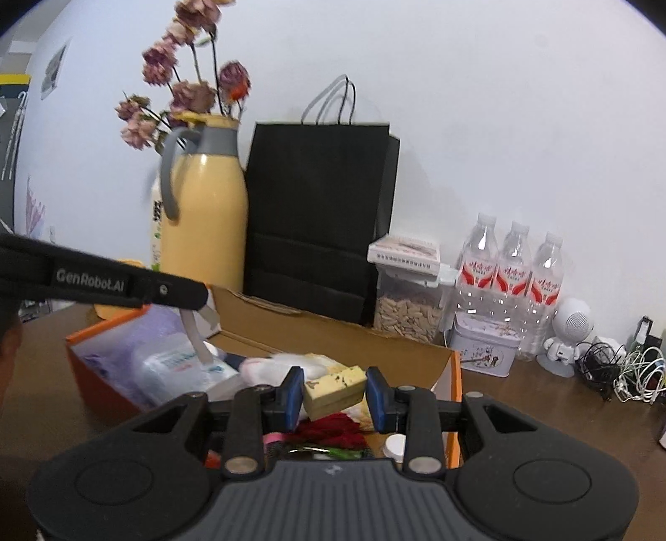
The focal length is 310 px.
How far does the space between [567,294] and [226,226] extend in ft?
1.925

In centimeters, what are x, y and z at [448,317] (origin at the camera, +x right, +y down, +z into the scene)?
(18.8, 7.4, 47.7)

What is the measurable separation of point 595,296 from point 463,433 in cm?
57.3

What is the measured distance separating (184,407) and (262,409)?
25 mm

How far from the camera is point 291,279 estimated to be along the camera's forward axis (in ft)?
1.679

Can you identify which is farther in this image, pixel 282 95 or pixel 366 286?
pixel 282 95

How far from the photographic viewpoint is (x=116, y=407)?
0.174 m

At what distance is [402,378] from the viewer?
0.332m

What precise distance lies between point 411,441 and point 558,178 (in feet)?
1.848

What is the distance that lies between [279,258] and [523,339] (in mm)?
433

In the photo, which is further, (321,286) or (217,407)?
(321,286)

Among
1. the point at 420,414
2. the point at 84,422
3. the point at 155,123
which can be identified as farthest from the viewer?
the point at 155,123

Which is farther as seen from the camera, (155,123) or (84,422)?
(155,123)

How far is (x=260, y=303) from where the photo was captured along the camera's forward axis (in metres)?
0.379

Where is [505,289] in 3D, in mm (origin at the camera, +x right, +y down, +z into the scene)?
(277, 26, 449)

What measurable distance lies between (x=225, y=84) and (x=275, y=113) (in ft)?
0.622

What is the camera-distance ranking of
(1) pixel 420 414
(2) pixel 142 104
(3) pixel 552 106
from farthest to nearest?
(2) pixel 142 104 > (3) pixel 552 106 > (1) pixel 420 414

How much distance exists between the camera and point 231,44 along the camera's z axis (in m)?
0.592

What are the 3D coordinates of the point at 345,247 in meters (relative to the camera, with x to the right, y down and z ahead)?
(0.018, -0.035, 0.468)

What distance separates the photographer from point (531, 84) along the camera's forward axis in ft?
1.330

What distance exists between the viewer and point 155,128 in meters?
0.478

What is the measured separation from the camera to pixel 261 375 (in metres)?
0.207

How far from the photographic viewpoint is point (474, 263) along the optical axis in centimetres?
46.4
